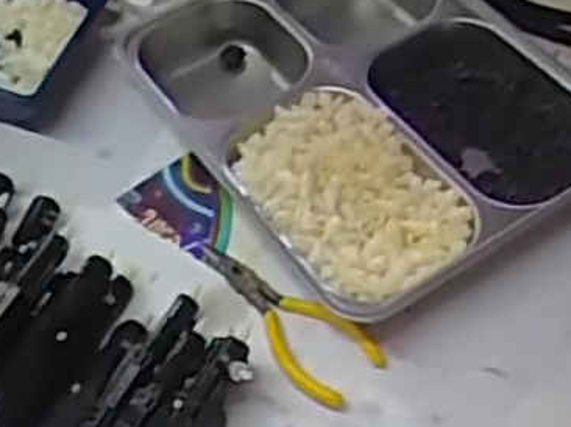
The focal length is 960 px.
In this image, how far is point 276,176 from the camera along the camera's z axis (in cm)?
54.3

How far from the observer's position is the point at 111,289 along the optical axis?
529 millimetres

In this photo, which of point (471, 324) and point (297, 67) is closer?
point (471, 324)

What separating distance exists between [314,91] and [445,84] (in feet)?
0.310

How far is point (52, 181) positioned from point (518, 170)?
0.280 metres

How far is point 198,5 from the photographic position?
0.648m

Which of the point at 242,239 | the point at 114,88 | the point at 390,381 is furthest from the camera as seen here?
the point at 114,88

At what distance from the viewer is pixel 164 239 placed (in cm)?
56.3

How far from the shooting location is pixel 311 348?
519 millimetres

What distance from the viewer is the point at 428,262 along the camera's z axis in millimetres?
513

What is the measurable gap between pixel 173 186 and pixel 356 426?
18.2 centimetres

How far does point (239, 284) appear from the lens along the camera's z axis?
0.539m

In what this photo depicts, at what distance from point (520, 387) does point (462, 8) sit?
0.826 ft

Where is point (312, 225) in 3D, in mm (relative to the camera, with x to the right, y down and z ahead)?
(15, 6, 529)

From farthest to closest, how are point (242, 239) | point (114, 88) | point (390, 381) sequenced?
point (114, 88), point (242, 239), point (390, 381)

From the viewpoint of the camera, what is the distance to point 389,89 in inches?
24.44

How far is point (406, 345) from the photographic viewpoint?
51.2cm

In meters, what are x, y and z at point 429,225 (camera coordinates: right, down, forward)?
(0.079, 0.006, 0.529)

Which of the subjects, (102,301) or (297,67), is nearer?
(102,301)

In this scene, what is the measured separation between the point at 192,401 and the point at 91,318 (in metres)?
0.091

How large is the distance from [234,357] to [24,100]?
220 millimetres

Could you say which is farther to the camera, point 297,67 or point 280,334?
point 297,67

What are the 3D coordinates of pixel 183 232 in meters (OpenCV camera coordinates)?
(-0.060, 0.011, 0.567)
